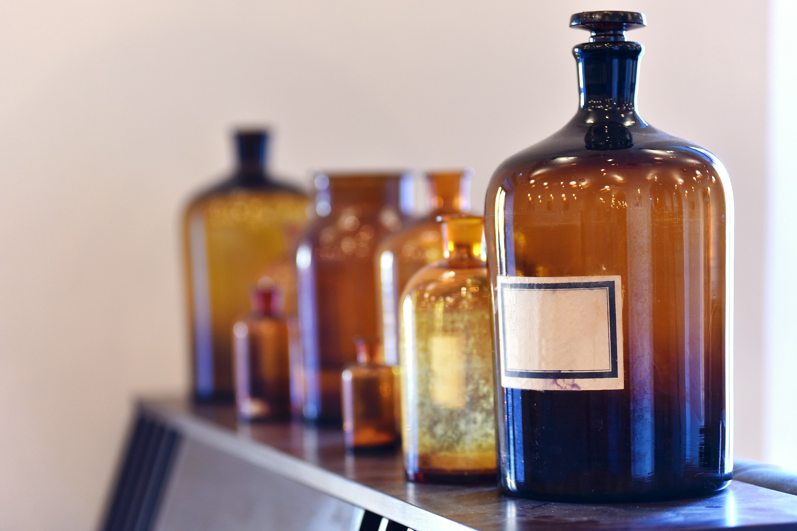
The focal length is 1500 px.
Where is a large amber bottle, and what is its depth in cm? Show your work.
Location: (613, 298)
Endpoints: (605, 11), (617, 497)
Span in pixels = sqrt((617 - 605)**2 + (497 - 11)**2) = 486 px
Real span ~ 34.3 cm
Distance = focal length * real span / span in pixels = 1500 * 34.3 / 486 = 105.9 cm
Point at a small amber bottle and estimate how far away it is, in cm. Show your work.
Location: (449, 364)
Endpoints: (444, 481), (452, 218)
Span in pixels = sqrt((452 - 444)**2 + (481 - 218)**2) = 263 px
Real span ~ 20.4 cm
Distance = focal length * real span / span in pixels = 1500 * 20.4 / 263 = 116.3 cm
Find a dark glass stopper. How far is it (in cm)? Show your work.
Location: (608, 24)
Endpoints: (570, 24), (644, 23)
Span in pixels = sqrt((644 - 570)**2 + (24 - 23)**2) = 74 px
Real span ~ 5.4 cm
Distance = focal length * real span / span in pixels = 1500 * 5.4 / 74 = 109.5 cm
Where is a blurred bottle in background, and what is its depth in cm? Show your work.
Location: (235, 256)
Endpoints: (199, 399), (266, 131)
Span in pixels = sqrt((266 - 199)**2 + (399 - 131)**2) = 276 px
Real span ~ 31.7 cm
Distance = focal length * real span / span in pixels = 1500 * 31.7 / 276 = 172.3 cm
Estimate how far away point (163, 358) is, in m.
1.91
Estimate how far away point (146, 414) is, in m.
1.80
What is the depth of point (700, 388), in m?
1.06
